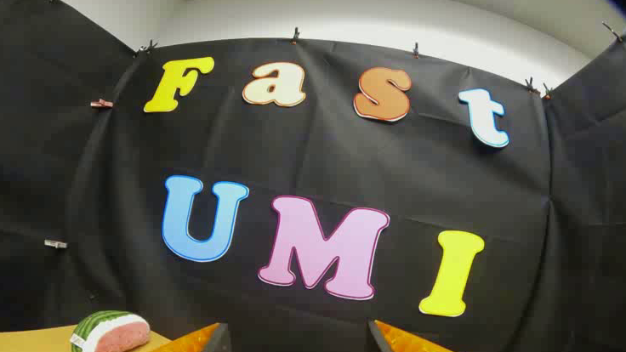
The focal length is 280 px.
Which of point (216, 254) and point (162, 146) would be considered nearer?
point (216, 254)

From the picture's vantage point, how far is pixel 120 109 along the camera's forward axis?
1.072m

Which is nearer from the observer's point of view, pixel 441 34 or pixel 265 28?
pixel 441 34

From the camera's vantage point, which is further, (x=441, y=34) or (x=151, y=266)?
(x=441, y=34)

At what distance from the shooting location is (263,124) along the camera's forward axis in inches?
37.34

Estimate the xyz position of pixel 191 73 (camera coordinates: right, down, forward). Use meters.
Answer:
(-0.518, -0.534, 1.070)

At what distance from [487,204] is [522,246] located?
224 millimetres

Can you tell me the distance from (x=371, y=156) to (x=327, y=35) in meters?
0.666

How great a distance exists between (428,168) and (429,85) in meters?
0.379

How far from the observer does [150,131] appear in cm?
101.0

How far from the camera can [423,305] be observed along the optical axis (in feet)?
2.380

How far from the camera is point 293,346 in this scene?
714 millimetres

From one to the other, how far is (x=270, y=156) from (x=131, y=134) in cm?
66.3

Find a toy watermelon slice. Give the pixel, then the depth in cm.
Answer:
(109, 335), 44.5 cm

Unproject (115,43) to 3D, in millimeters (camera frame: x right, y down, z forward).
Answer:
(-987, -839, 1002)

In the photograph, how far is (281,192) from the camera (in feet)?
2.855

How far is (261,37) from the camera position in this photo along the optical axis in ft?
3.566

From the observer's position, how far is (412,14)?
1.062 metres
